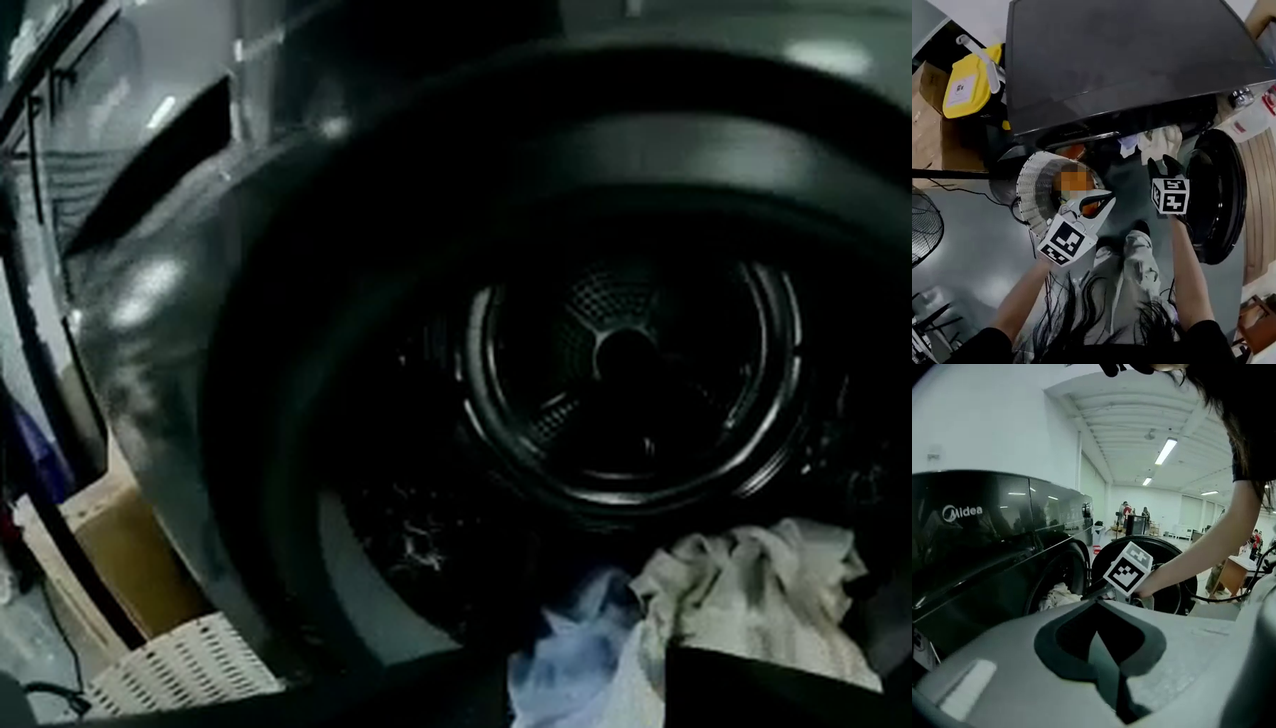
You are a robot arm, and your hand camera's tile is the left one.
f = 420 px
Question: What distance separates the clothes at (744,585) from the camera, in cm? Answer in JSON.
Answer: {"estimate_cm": 20.9}

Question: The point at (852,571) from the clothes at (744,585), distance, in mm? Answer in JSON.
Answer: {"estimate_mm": 90}

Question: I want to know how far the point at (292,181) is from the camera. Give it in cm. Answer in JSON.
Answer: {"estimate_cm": 14.5}

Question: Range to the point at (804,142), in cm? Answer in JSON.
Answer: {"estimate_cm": 9.0}

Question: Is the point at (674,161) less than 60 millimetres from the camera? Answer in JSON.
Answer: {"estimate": false}

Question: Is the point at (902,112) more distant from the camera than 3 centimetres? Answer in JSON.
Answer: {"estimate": true}

